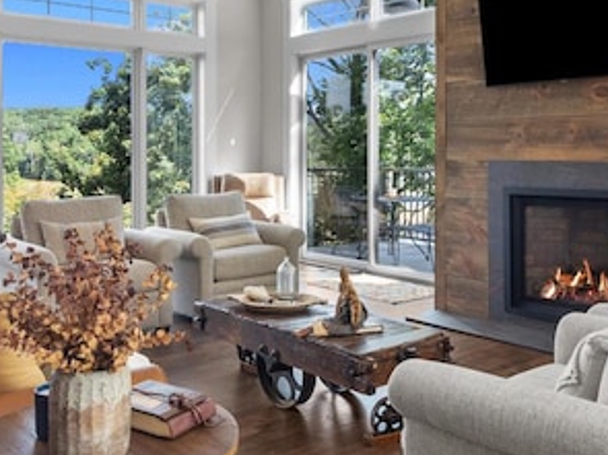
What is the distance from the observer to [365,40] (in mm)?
6974

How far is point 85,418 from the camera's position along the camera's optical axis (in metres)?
1.56

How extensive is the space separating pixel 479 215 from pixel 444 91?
3.06 ft

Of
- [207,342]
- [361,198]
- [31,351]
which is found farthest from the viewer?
[361,198]

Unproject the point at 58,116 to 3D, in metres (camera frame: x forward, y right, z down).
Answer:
(6.89, -2.24, -1.02)

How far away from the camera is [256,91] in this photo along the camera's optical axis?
8180 mm

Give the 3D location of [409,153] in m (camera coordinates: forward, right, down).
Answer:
(6.79, 0.95, -0.67)

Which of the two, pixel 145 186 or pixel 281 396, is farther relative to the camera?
pixel 145 186

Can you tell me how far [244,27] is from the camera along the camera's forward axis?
26.4 feet

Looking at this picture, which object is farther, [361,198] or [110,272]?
[361,198]

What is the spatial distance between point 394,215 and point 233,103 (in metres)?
2.22

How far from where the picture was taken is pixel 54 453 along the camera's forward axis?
159cm

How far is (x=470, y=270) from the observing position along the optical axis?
5.36 meters

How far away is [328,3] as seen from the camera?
7474 millimetres

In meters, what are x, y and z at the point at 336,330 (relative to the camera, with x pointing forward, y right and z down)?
(3.31, 0.14, 0.44)

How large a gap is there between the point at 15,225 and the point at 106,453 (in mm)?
3831

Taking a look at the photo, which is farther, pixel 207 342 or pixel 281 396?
pixel 207 342

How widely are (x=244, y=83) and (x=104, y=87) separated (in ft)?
5.14

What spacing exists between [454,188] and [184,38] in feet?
11.6

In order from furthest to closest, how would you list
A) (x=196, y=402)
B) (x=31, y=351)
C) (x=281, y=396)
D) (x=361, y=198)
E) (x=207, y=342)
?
(x=361, y=198) → (x=207, y=342) → (x=281, y=396) → (x=196, y=402) → (x=31, y=351)

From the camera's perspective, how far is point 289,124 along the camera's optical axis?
7.86 meters

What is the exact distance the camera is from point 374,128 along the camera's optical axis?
706 centimetres

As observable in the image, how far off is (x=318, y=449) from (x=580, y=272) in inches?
101
